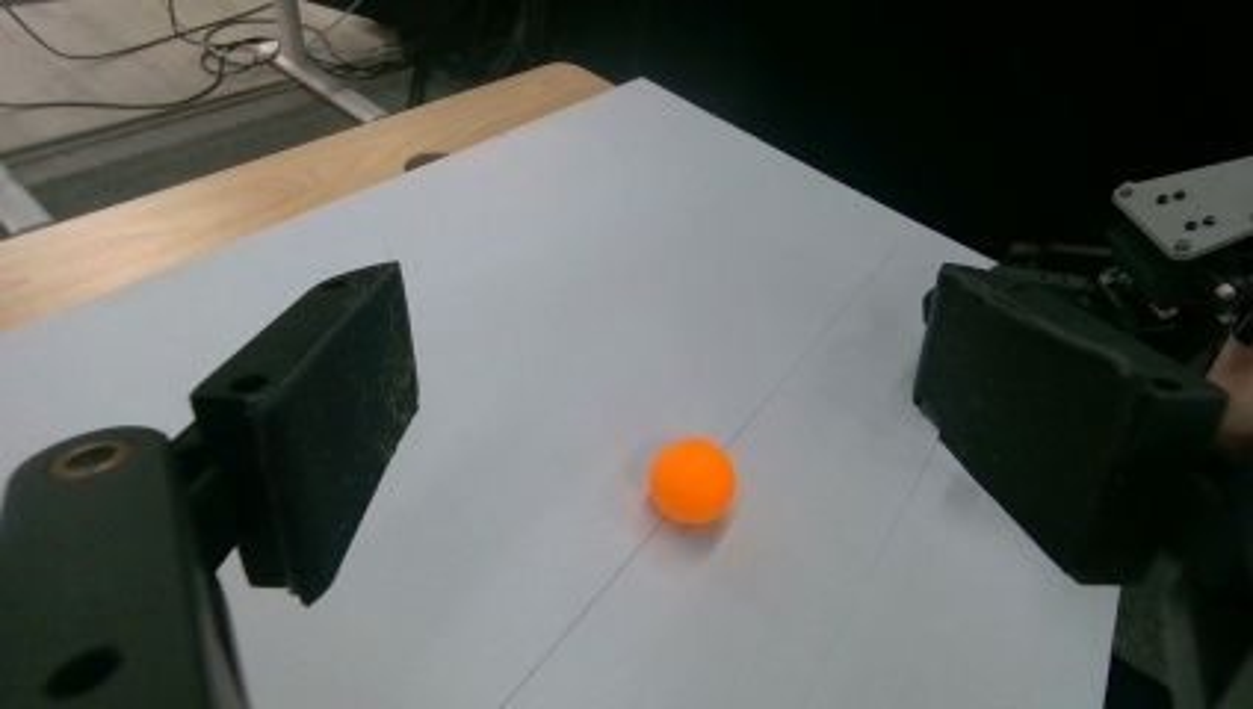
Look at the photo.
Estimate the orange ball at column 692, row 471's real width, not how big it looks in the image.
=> 1.5 inches.
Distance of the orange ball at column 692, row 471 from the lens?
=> 11.3 inches.
